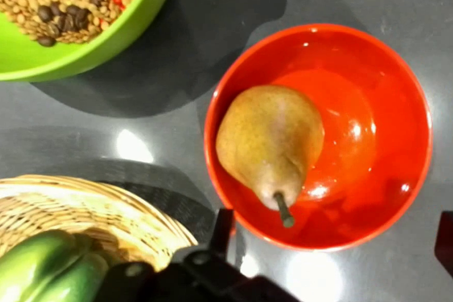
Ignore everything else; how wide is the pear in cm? approx. 5.8 cm
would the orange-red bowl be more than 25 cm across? no
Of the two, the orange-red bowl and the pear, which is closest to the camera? the pear
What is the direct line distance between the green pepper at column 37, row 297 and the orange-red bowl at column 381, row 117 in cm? approx. 24.7 cm
